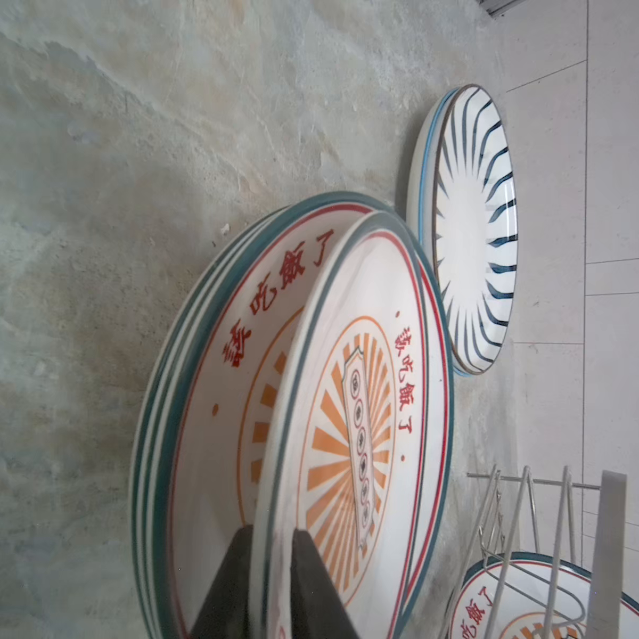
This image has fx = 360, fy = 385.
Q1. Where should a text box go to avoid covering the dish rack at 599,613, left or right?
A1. left

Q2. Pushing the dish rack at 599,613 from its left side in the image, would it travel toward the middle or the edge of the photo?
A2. the edge

